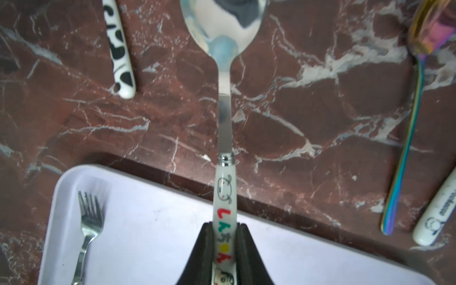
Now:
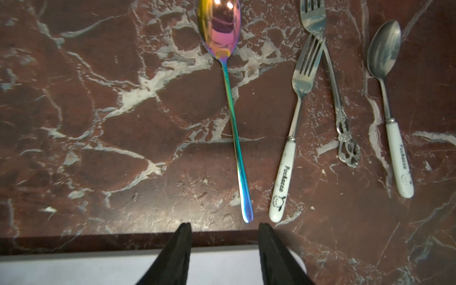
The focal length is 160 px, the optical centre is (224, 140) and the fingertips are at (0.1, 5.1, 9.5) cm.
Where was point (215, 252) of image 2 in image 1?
[339, 247]
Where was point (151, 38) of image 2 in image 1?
[351, 18]
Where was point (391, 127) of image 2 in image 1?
out of view
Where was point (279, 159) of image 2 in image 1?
[442, 180]
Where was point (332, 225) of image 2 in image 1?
out of view
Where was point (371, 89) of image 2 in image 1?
out of view
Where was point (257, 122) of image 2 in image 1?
[430, 133]
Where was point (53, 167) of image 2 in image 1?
[221, 120]
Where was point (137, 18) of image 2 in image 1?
out of view
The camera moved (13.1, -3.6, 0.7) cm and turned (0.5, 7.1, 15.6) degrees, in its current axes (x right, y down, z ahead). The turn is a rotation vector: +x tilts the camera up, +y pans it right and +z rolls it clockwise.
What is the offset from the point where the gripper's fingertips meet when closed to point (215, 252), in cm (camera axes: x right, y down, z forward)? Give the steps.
Same point in image 1: (339, 247)
Lens distortion: small
Corrected for the turn = (339, 247) rotated by (-0.5, -7.1, -15.6) degrees = (334, 210)
Parallax in x = 334 - 215 = 119 px
Pixels from centre = 334 - 224 = 110 px
Depth = (focal length * move right - pixels from centre * move ahead) / parallax = (160 * 13.1 - 110 * 0.7) / 119 = (2096 - 77) / 119 = 2019 / 119 = 17.0 cm
Right of the camera ≈ -0.9 cm
Down from the camera ≈ 11.1 cm
From the fingertips = (right, down, depth) - fingertips = (-0.9, 11.1, 17.0) - (0.1, 5.1, 9.5) = (-1.0, 6.0, 7.5) cm
Between the fingers? no
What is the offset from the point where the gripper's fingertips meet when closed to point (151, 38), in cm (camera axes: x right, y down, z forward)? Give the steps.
Same point in image 1: (351, 18)
Lens distortion: small
Corrected for the turn = (351, 18) rotated by (-0.5, -7.1, -15.6) degrees = (288, 4)
Parallax in x = 288 - 151 = 137 px
Pixels from centre = 288 - 224 = 64 px
Depth = (focal length * move right - pixels from centre * move ahead) / parallax = (160 * 13.1 - 64 * 0.7) / 137 = (2096 - 44.8) / 137 = 2051.2 / 137 = 15.0 cm
Right of the camera ≈ -6.8 cm
Down from the camera ≈ -8.9 cm
From the fingertips = (right, down, depth) - fingertips = (-6.8, -8.9, 15.0) - (0.1, 5.1, 9.5) = (-6.9, -14.0, 5.5) cm
Between the fingers? no
